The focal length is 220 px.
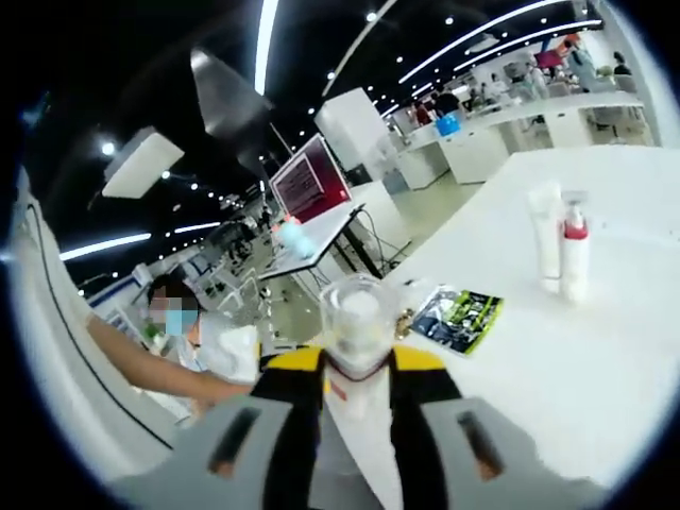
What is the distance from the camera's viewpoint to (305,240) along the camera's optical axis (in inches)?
20.48

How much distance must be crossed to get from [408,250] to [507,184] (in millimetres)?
1670

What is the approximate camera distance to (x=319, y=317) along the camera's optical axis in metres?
2.104

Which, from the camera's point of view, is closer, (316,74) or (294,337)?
(294,337)

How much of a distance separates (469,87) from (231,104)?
6.016 m

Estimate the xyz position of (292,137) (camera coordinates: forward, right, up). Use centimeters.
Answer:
(495.2, -155.3, 280.3)

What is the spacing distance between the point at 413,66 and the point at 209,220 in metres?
6.265

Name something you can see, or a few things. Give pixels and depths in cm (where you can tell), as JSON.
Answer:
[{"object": "plain white tube", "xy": [547, 236]}, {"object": "flat black-and-green sachet", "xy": [459, 319], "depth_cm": 33.3}, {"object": "pale translucent cap", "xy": [357, 319]}, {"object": "red collar", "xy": [575, 231]}, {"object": "white worktop", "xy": [595, 352]}]

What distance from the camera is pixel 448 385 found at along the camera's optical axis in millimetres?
68

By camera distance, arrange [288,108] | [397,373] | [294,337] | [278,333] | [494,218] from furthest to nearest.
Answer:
[288,108] > [278,333] > [294,337] > [494,218] > [397,373]

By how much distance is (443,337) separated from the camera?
0.323 metres

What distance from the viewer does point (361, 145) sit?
13.974ft

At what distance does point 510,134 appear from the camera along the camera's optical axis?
2.057 meters

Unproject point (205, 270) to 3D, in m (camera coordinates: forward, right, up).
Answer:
(4.371, -3.497, -0.502)

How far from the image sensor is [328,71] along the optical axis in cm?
302.6

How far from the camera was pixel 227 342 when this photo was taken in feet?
0.683

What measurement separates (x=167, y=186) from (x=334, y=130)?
360.2 centimetres

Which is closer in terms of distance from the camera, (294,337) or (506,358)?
(506,358)
